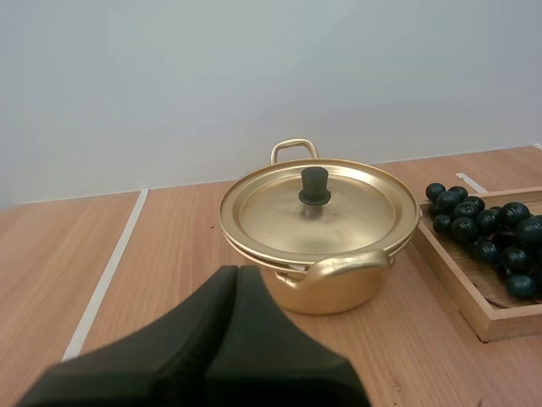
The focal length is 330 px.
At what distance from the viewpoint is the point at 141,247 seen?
37.4 centimetres

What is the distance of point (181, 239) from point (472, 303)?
292 millimetres

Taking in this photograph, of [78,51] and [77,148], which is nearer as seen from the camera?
[78,51]

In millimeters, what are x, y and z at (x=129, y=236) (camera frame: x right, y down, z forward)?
(-176, 41, 393)

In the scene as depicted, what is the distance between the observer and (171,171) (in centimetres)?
48.3

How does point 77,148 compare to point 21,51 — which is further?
point 77,148

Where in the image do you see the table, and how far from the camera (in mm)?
(170, 255), 356 mm

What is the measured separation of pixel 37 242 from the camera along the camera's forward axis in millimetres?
397

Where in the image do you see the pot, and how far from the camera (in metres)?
(334, 292), 0.244 metres

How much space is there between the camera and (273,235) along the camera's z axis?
0.256 metres

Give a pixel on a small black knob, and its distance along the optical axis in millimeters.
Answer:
[313,186], 273 millimeters

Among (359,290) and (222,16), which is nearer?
(359,290)

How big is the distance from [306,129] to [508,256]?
29.5cm

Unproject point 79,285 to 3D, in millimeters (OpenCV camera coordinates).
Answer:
(-199, 83, 328)

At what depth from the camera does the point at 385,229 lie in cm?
25.7

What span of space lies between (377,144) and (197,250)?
12.02 inches

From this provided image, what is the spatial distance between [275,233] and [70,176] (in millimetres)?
369

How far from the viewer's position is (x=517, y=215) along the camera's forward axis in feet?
0.871

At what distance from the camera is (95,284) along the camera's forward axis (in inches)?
12.87

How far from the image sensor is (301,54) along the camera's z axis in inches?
16.40
